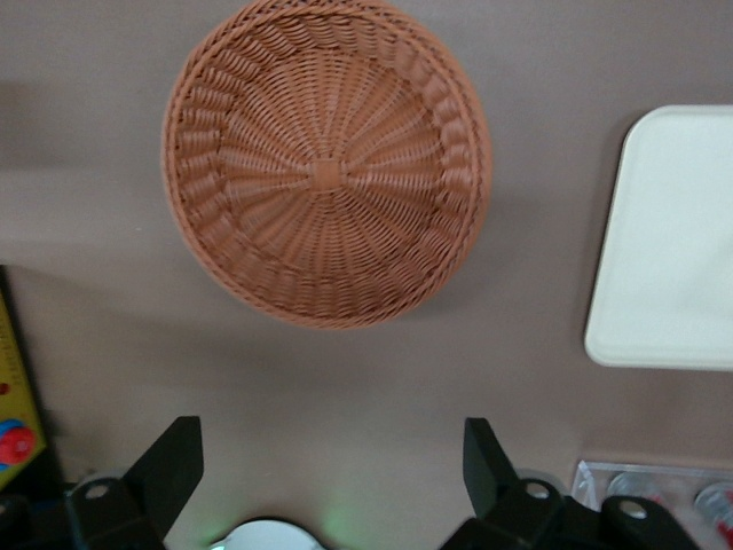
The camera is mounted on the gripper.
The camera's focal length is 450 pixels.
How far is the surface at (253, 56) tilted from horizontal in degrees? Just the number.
59
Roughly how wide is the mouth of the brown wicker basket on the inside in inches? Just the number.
10.8
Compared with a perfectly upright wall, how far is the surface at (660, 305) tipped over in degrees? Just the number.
90
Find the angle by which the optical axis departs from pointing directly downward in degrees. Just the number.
21
